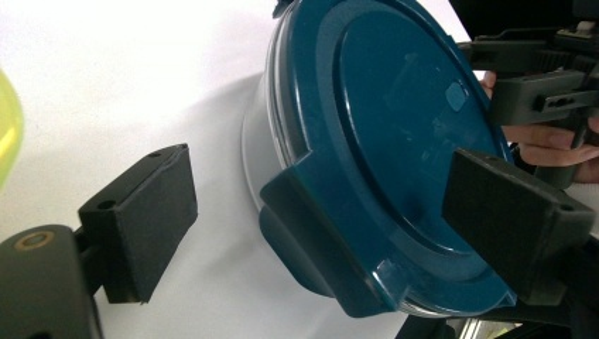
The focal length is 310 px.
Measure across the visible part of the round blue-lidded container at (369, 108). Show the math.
Actual span ≈ 14.0 cm
Edge pixels: (245, 165), (507, 152)
Apparent span = √((507 − 245)² + (165 − 152)²) = 262 px
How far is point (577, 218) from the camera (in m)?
0.07
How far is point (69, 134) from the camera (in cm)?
11.3
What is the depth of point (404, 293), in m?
0.09
